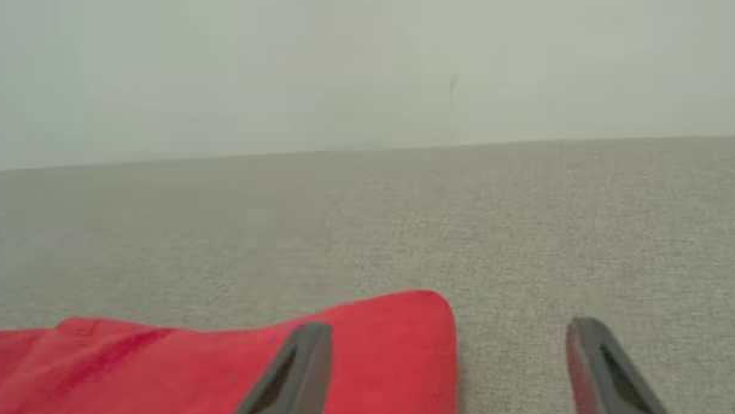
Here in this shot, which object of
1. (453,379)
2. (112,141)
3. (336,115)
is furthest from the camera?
(112,141)

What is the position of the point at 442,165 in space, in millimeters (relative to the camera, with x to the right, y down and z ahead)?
(51, -27, 405)

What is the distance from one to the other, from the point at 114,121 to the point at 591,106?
20.30 inches

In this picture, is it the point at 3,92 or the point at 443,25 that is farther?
the point at 3,92

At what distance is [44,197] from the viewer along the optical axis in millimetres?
489

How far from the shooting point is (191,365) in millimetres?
237

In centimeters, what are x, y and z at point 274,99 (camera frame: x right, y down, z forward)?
(-9.0, -10.5, 65.8)

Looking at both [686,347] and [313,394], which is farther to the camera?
[686,347]

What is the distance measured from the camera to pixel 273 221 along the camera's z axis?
0.369 meters

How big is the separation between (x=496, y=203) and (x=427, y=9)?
0.938 feet

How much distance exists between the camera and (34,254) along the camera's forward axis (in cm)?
39.3

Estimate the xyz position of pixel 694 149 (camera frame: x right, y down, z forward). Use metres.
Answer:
(0.210, -0.040, 0.368)

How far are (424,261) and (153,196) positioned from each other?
22.9 cm

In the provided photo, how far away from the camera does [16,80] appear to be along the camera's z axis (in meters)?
0.753

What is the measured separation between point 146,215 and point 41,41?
15.85 inches

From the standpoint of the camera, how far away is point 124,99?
716 millimetres

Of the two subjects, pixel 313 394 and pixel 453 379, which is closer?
pixel 313 394

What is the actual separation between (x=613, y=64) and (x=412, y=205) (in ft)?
0.948

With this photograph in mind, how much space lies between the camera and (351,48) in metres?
0.607

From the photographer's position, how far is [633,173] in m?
0.343

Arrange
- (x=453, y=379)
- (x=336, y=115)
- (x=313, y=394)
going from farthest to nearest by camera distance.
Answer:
(x=336, y=115)
(x=453, y=379)
(x=313, y=394)

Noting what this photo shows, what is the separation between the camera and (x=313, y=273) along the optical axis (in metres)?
0.307

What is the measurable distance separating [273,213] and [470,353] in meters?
0.183
